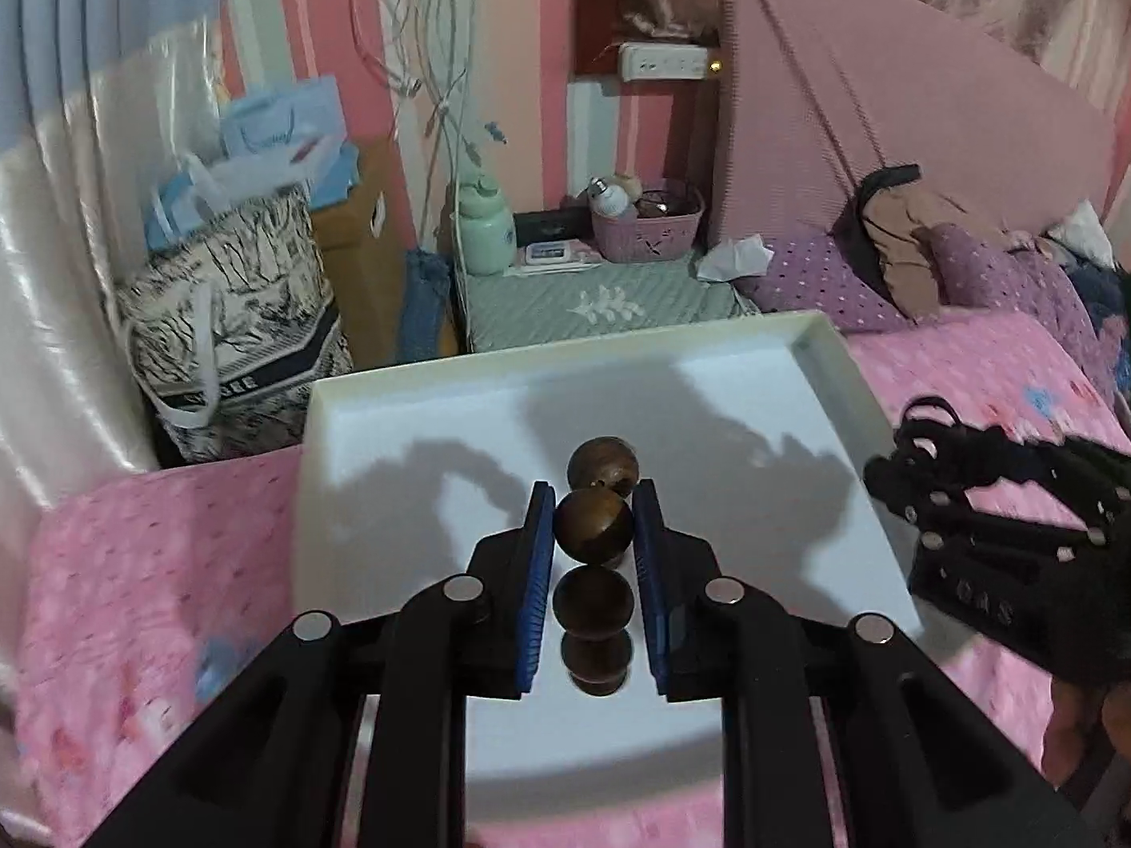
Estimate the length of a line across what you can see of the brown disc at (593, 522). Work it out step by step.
True size ≈ 1.9 cm
Endpoints: (593, 487), (593, 564)
Size in pixels = 564 − 487 = 77 px
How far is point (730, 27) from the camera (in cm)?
60.3
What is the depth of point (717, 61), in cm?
68.7
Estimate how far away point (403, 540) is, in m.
0.236
